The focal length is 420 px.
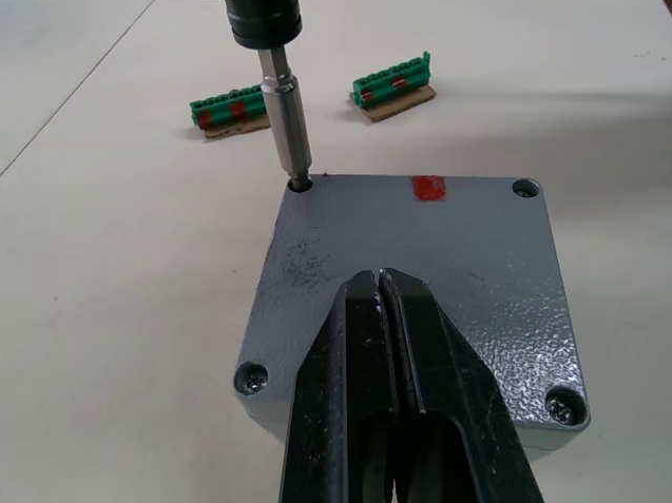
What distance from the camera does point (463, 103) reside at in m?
0.24

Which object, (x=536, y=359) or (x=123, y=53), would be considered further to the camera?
(x=123, y=53)

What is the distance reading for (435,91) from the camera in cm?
24.6

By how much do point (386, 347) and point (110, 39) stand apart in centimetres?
36.0

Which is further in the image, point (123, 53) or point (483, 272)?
point (123, 53)

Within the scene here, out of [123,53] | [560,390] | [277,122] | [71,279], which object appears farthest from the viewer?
[123,53]

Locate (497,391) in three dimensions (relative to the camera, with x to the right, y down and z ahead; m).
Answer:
(0.027, 0.023, 0.068)

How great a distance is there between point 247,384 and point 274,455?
5.7 cm

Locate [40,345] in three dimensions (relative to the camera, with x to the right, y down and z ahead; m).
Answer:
(-0.123, 0.039, 0.171)

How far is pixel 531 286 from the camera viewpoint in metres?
0.10

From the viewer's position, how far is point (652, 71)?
239 mm

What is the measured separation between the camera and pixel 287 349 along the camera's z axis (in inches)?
3.82

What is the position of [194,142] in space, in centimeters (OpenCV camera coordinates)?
(-8.1, -6.2, 23.8)

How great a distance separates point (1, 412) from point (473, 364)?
0.582 feet

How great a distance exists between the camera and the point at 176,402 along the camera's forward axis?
0.497ft

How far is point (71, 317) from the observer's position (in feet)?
0.58

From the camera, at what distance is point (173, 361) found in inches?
6.35

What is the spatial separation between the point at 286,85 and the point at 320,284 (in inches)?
1.95

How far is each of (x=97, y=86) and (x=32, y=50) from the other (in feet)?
0.31

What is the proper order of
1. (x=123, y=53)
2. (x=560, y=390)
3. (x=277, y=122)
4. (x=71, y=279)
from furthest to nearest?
(x=123, y=53)
(x=71, y=279)
(x=277, y=122)
(x=560, y=390)

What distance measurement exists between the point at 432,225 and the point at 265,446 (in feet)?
0.30

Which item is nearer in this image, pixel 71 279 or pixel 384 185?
pixel 384 185

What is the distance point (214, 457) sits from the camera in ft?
0.46
